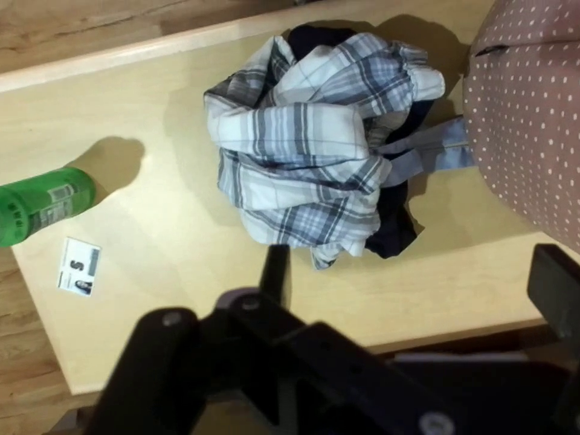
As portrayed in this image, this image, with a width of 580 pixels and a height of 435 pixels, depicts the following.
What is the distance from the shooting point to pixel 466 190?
59.7cm

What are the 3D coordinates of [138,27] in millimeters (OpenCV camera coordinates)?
(-341, -432, 1044)

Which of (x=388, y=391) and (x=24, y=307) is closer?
(x=388, y=391)

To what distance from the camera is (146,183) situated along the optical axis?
2.130 ft

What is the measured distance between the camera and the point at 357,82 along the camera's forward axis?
1.510 ft

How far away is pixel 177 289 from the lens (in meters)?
0.688

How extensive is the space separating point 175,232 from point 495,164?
0.447m

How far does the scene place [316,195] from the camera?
1.460 ft

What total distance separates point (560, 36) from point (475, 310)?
419 mm

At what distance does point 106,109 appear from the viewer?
0.627 meters

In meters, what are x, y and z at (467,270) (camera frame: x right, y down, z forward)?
(0.259, 0.078, 0.626)

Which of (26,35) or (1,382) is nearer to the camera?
(26,35)

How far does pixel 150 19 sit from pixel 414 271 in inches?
32.57

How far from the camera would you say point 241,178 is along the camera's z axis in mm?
484

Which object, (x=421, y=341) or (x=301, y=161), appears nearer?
(x=301, y=161)

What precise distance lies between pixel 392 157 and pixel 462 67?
0.510 feet

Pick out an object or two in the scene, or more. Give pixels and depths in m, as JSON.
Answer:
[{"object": "grey-blue strip", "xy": [439, 145], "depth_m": 0.581}, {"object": "table", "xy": [119, 310], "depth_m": 0.710}, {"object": "small card", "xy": [79, 266], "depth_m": 0.696}]

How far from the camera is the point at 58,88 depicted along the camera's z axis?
24.69 inches
